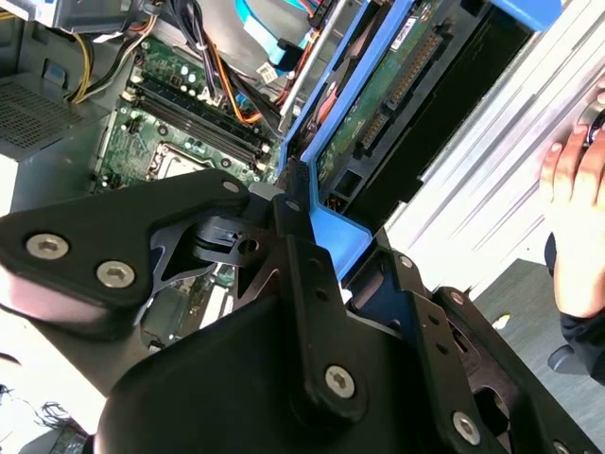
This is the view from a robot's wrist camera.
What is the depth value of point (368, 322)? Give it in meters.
about 0.093 m
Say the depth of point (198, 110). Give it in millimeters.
about 385 mm
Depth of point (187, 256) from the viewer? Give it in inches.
about 4.1 in
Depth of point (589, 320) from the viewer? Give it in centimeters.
about 58.7 cm
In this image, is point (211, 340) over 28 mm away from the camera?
yes
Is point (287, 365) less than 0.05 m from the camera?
no
